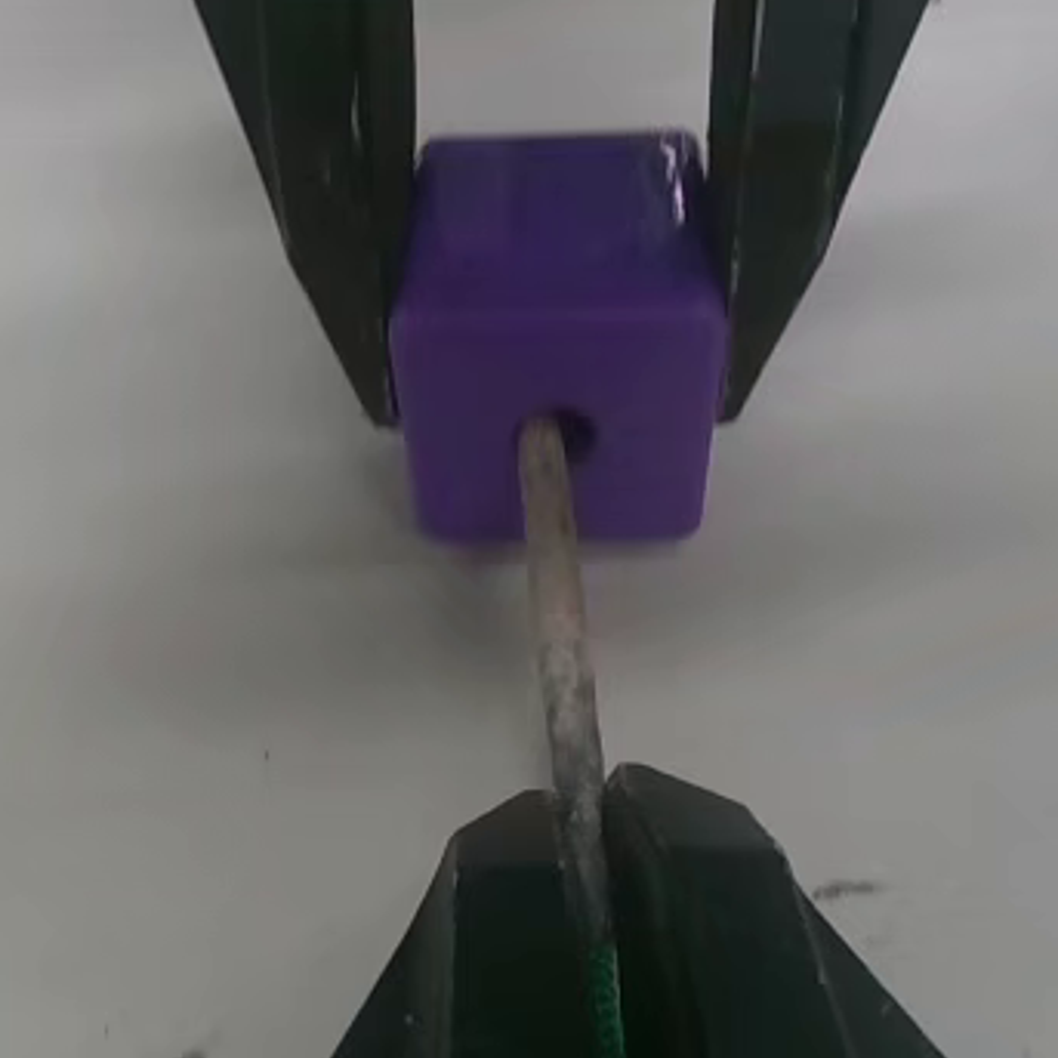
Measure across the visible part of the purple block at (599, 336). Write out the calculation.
Physical span ≈ 2.9 cm
Edges: (392, 341), (725, 334)
Apparent span = √((725 - 392)² + (341 - 334)²) = 333 px
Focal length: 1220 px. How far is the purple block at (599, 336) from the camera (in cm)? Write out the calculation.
Distance from the camera = focal length · physical span / apparent span = 1220 · 2.9 / 333 = 10.6 cm
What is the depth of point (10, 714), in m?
0.126
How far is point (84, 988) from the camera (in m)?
0.110
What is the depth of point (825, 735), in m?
0.115
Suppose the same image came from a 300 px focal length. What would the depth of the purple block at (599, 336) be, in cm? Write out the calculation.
Distance from the camera = focal length · physical span / apparent span = 300 · 2.9 / 333 = 2.6 cm
